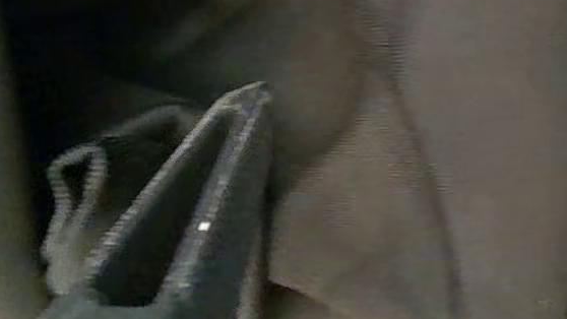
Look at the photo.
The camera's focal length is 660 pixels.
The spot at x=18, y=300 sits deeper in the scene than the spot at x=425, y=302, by 1.0 in.
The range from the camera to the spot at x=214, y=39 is 6.9 in.
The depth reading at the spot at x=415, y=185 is 6.1 in.
